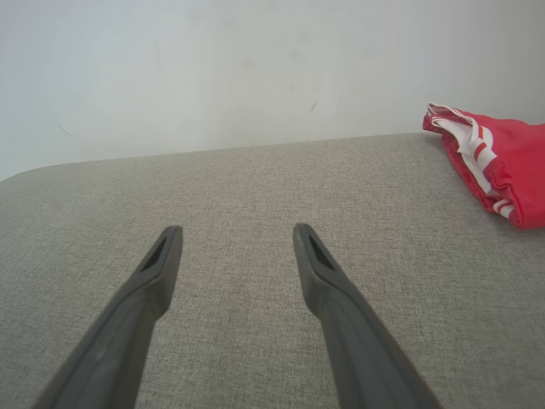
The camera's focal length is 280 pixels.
1. What's farther from the viewpoint: the folded garment at 537,165 or the spot at 110,46?
The spot at 110,46 is the farther one.
2. What's farther from the viewpoint: the spot at 63,109 or the spot at 283,392?
The spot at 63,109 is the farther one.
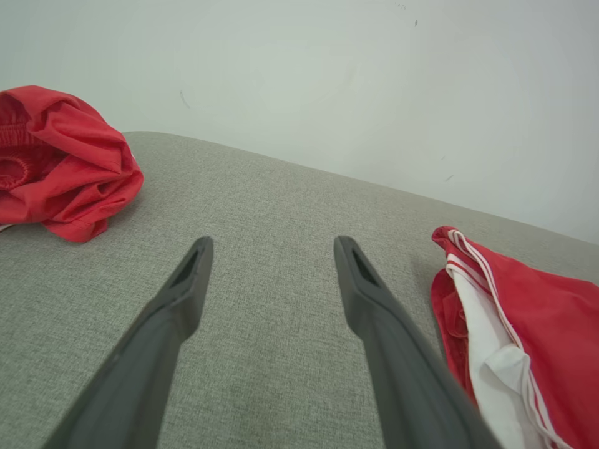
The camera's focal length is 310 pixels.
3. What's farther from the viewpoint: the spot at 352,98 or the crumpled garment at 26,163?
The spot at 352,98 is the farther one.
4. What's farther from the viewpoint: the folded garment at 568,323 or the spot at 445,159?
The spot at 445,159 is the farther one.
